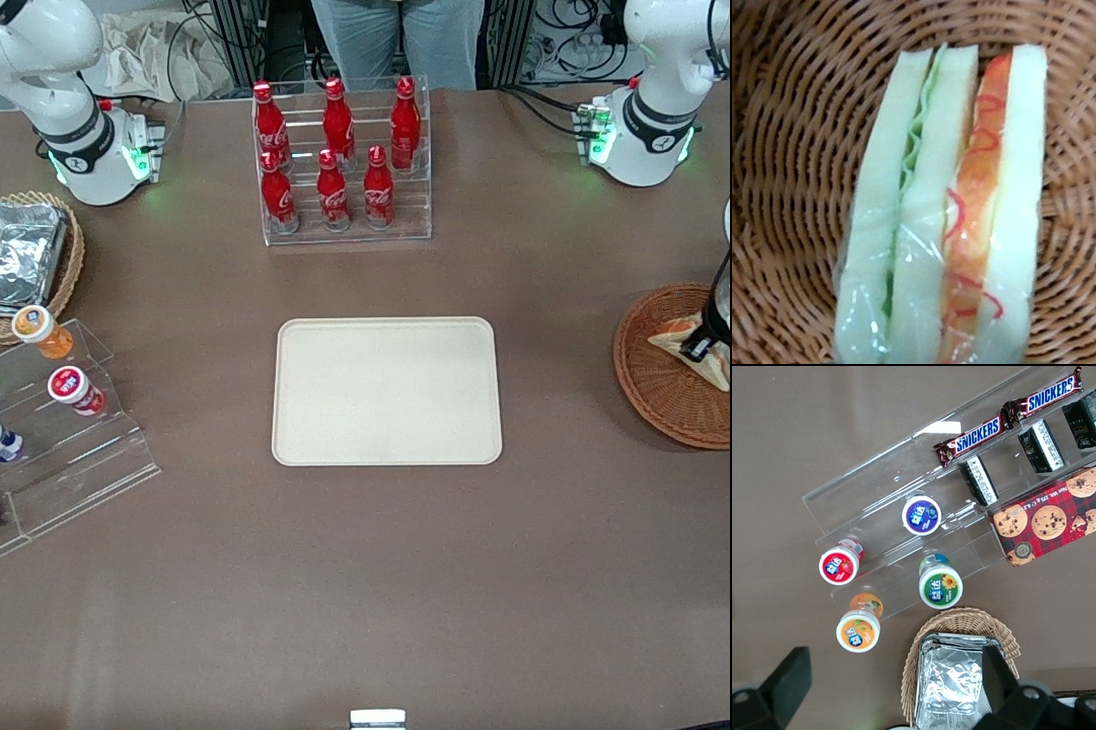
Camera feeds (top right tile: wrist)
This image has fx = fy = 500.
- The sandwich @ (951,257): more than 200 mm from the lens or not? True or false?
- false
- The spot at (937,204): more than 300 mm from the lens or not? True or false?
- false
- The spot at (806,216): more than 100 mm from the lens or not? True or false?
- true
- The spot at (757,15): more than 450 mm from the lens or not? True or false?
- false
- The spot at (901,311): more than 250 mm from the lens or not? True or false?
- false
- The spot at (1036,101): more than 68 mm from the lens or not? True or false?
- true
